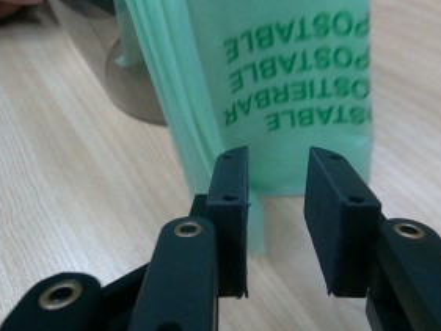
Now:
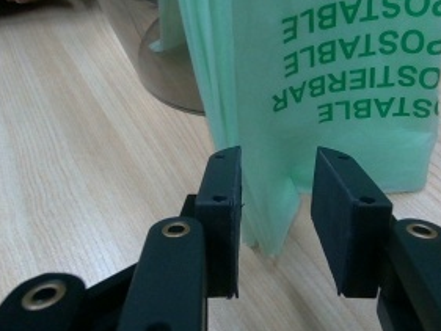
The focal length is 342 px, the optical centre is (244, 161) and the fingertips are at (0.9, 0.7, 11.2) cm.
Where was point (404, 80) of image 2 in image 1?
[339, 91]
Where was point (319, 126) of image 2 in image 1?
[268, 134]
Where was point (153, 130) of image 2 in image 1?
[119, 143]
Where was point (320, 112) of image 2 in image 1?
[268, 121]
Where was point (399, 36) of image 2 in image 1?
[331, 52]
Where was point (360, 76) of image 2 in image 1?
[300, 88]
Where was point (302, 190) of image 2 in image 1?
[262, 194]
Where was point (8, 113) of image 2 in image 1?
out of view
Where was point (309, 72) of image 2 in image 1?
[254, 87]
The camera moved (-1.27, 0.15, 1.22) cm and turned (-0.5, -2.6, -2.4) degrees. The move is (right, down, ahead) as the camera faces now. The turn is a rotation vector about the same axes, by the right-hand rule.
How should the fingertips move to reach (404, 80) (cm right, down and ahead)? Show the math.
Same point in image 1: (339, 91)
Lens distortion: small
With the camera's turn undone = (339, 91) rotated by (0.5, 2.6, 2.4) degrees = (359, 91)
Disparity in x = 359 − 404 = -45 px
Pixels from centre = 359 − 244 = 115 px
Depth = (focal length × move right − pixels from centre × move ahead) ÷ disparity = (342 × (-1.27) − 115 × 1.22) ÷ (-45) = (-434.34 − 140.3) ÷ (-45) = -574.64 ÷ (-45) = 12.8 cm
Right of the camera = (x − centre x) × depth ÷ focal length = (404 − 244) × 12.8 ÷ 342 = 6.0 cm
Down from the camera = (y − centre y) × depth ÷ focal length = (80 − 161) × 12.8 ÷ 342 = -3.0 cm
From the fingertips = (right, down, depth) − fingertips = (6.0, -3.0, 12.8) − (0.9, 0.7, 11.2) = (5.1, -3.7, 1.6) cm
Is that point where the fingertips would close? no
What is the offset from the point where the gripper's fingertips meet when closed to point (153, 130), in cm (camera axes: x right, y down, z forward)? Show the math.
Same point in image 1: (119, 143)
Lens distortion: small
With the camera's turn undone = (119, 143) rotated by (0.5, 2.6, 2.4) degrees = (137, 135)
Disparity in x = 137 − 153 = -16 px
Pixels from centre = 137 − 244 = -107 px
Depth = (focal length × move right − pixels from centre × move ahead) ÷ disparity = (342 × (-1.27) − (-107) × 1.22) ÷ (-16) = (-434.34 − (-130.54)) ÷ (-16) = -303.8 ÷ (-16) = 19.0 cm
Right of the camera = (x − centre x) × depth ÷ focal length = (153 − 244) × 19.0 ÷ 342 = -5.1 cm
Down from the camera = (y − centre y) × depth ÷ focal length = (130 − 161) × 19.0 ÷ 342 = -1.7 cm
From the fingertips = (right, down, depth) − fingertips = (-5.1, -1.7, 19.0) − (0.9, 0.7, 11.2) = (-6.0, -2.4, 7.8) cm
Is that point where the fingertips would close? no
